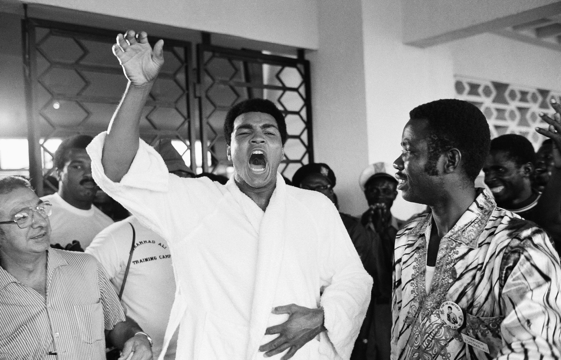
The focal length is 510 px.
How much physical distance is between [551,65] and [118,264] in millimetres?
6278

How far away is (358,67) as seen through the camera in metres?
4.68

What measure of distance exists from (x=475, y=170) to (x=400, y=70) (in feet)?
10.8

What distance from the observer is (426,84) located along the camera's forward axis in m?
5.04

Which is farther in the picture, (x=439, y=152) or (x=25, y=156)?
(x=25, y=156)

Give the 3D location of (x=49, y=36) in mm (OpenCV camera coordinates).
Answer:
(-1713, -1067, 3801)

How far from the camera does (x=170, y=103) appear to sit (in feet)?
14.4

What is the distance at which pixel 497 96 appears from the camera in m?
6.03

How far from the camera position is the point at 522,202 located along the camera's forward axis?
9.01 ft

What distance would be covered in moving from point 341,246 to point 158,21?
9.12ft

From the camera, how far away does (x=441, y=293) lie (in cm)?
164

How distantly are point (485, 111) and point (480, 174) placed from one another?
0.84 meters

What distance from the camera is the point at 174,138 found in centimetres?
898

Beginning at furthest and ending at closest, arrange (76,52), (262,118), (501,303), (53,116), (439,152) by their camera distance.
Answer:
(53,116) → (76,52) → (262,118) → (439,152) → (501,303)

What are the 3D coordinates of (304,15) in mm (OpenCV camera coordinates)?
(231, -1588, 4945)

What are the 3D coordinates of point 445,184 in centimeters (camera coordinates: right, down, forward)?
(56, 2, 172)

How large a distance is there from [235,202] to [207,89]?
2.71 m

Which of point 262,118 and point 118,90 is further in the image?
point 118,90

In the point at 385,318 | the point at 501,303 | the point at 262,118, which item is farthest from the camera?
the point at 385,318

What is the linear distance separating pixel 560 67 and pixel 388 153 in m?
3.52

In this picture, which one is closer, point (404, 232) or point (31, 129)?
point (404, 232)

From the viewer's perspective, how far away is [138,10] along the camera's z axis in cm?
396

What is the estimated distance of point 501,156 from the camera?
2.80m
